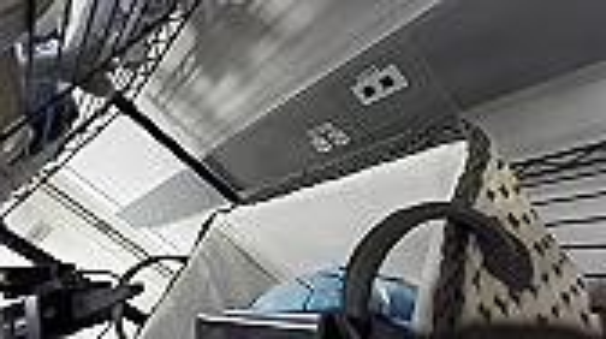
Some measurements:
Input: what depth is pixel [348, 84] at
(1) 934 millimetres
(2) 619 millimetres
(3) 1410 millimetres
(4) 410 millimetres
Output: (4)
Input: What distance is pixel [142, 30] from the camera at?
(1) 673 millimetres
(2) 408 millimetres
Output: (2)
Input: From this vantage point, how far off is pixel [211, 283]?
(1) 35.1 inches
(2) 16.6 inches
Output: (2)
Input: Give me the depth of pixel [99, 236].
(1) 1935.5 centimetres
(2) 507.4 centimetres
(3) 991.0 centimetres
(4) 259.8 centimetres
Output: (4)
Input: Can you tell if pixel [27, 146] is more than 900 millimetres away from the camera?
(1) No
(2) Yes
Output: (1)
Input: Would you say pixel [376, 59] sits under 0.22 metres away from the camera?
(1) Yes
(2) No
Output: (2)
